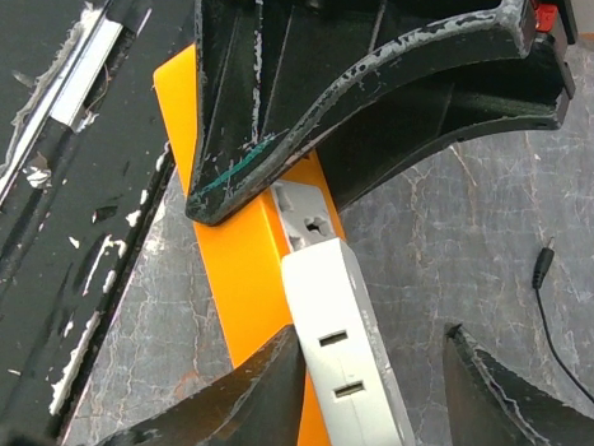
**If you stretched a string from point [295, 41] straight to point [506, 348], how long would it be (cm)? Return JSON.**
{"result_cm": 21.7}

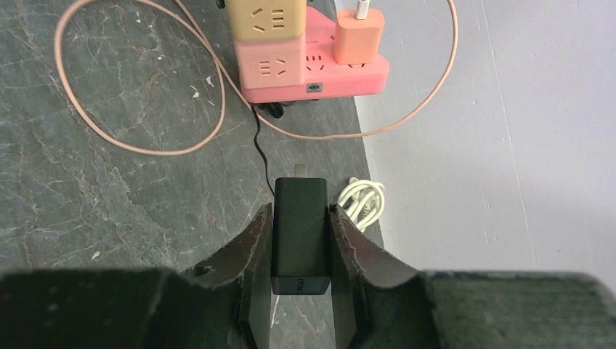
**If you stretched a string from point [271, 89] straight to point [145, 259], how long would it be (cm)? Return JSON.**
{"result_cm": 18.2}

